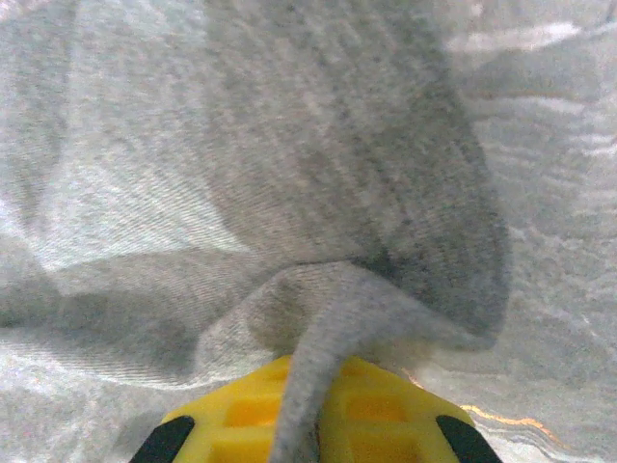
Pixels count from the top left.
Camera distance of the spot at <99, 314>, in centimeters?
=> 13.3 centimetres.
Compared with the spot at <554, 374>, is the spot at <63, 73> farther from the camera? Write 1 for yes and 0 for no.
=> 1
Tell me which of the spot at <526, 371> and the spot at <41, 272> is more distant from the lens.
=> The spot at <41, 272>.
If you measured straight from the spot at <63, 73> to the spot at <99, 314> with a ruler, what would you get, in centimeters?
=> 8.1 centimetres.
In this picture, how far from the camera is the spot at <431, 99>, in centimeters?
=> 8.1 centimetres.
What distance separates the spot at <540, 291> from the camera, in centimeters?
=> 8.1 centimetres.
